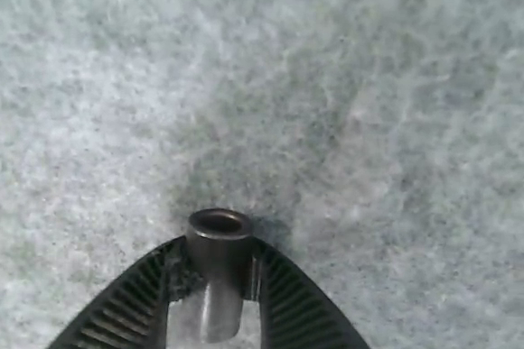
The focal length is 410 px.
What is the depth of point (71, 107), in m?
0.110
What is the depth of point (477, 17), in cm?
9.8
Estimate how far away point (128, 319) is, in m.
0.093
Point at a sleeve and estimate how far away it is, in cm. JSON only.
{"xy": [219, 232], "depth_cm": 10.6}
